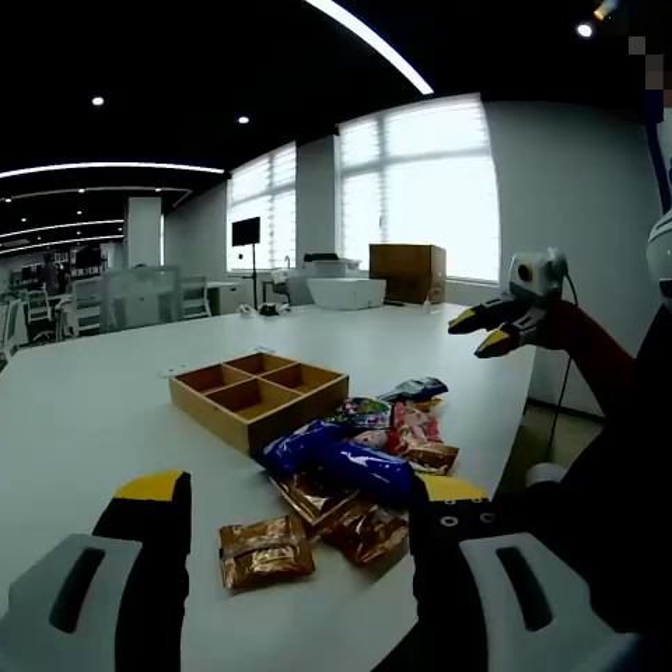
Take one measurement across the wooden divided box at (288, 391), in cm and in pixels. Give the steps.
Real size ≈ 23.5 cm
Edge pixels: (195, 419), (346, 375)
Apparent size = √((346 − 195)² + (419 − 375)²) = 157 px
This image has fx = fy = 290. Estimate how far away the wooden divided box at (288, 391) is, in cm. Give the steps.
Distance from the camera = focal length × real size ÷ apparent size = 290 × 23.5 ÷ 157 = 43.4 cm
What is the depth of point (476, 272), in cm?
205.1
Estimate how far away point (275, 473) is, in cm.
26.3
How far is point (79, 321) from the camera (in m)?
2.33
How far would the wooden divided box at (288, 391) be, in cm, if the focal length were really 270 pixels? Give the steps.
Distance from the camera = focal length × real size ÷ apparent size = 270 × 23.5 ÷ 157 = 40.4 cm
